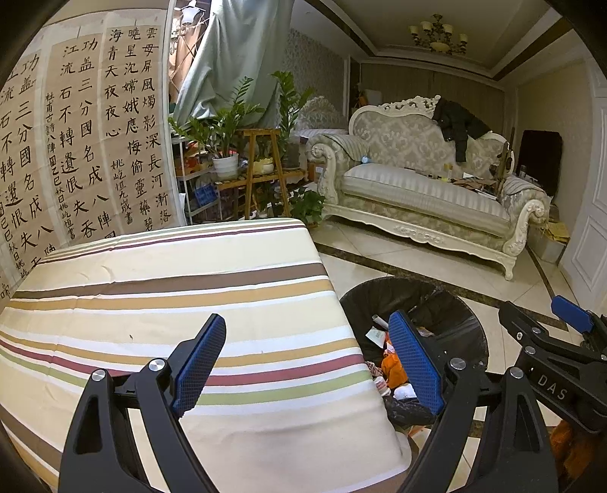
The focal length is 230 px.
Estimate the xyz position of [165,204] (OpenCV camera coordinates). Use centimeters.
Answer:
(-69.7, -25.1, 97.9)

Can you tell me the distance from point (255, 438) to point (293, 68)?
3.62m

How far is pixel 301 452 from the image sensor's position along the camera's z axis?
129 mm

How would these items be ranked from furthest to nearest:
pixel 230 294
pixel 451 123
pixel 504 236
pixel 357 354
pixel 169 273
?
pixel 451 123 > pixel 504 236 > pixel 169 273 > pixel 230 294 > pixel 357 354

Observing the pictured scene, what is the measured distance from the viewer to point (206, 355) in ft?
0.28

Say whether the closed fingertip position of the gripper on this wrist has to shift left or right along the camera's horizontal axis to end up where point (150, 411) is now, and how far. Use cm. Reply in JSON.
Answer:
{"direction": "left", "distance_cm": 4.6}

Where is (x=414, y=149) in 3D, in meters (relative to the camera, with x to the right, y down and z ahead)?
(0.949, -0.920, 1.730)

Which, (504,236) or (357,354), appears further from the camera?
(504,236)

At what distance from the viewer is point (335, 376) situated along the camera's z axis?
7.49 inches

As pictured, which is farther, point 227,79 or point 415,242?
point 415,242

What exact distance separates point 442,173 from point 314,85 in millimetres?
2670

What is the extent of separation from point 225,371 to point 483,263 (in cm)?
187.9

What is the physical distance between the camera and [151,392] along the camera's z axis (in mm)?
52

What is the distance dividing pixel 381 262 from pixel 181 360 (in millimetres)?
1449

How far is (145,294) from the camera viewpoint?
0.27 m

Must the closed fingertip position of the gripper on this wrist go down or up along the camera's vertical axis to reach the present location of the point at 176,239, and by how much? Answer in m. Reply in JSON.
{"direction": "up", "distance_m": 0.066}

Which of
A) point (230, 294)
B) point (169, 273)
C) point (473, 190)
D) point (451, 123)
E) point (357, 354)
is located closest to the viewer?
point (357, 354)

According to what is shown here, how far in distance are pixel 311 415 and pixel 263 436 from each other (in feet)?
0.14

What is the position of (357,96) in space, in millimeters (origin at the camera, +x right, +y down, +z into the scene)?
(1122, -3482, 4158)

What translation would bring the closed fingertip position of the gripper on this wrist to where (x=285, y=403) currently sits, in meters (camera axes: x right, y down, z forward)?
(-0.018, 0.091, 0.037)

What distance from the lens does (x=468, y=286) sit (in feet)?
3.94

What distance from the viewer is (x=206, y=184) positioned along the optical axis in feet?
4.57

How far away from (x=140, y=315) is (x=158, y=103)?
102.5cm

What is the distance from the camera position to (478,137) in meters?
1.44

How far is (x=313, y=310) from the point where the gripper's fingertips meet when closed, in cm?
13.4

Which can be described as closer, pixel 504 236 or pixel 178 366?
pixel 178 366

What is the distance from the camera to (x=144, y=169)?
2.675 feet
